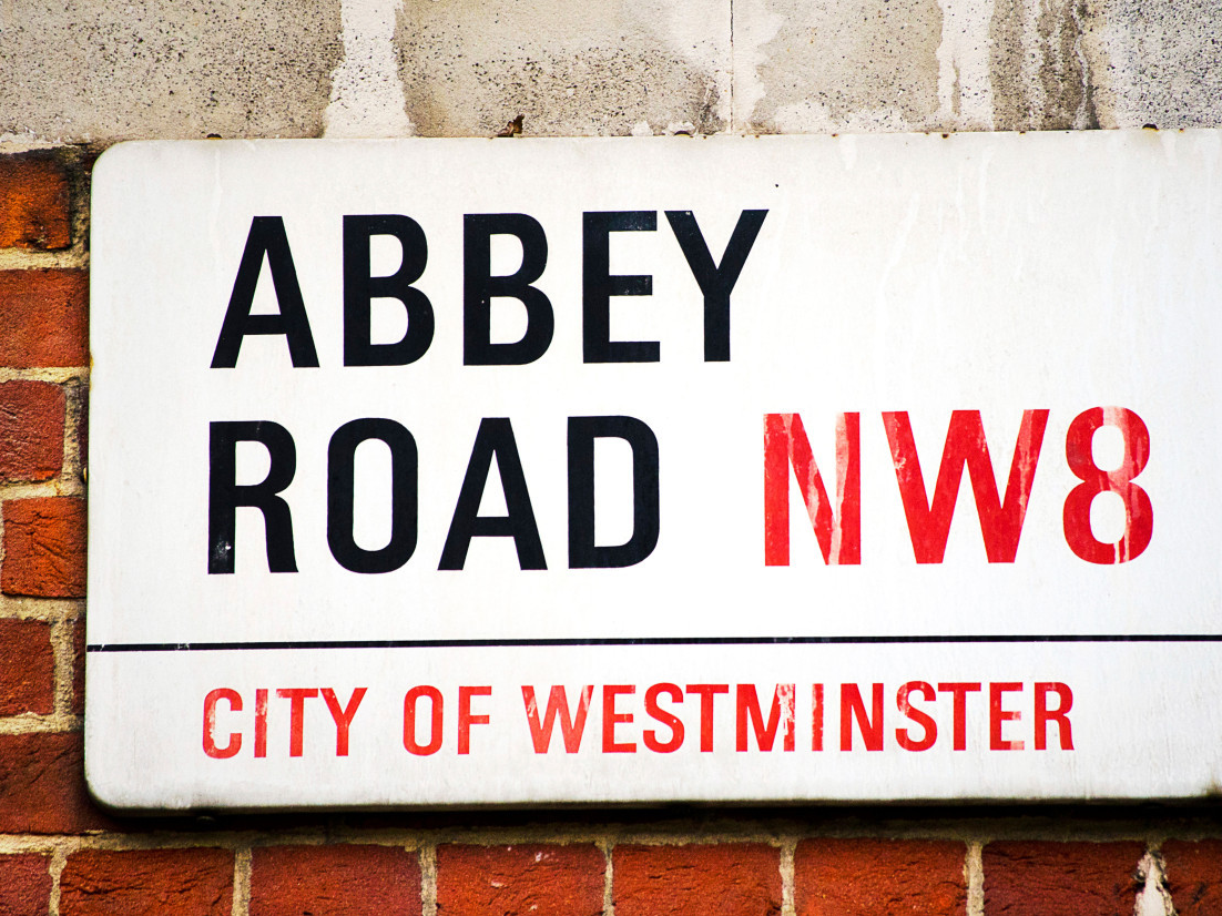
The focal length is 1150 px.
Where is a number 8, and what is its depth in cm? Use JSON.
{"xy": [1107, 482], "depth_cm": 74.4}
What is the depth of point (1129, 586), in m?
0.741
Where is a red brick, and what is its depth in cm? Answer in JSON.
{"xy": [33, 785], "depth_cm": 74.7}
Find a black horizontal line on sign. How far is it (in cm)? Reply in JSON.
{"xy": [770, 642], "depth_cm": 73.6}
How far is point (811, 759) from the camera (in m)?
0.734
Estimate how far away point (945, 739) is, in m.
0.735
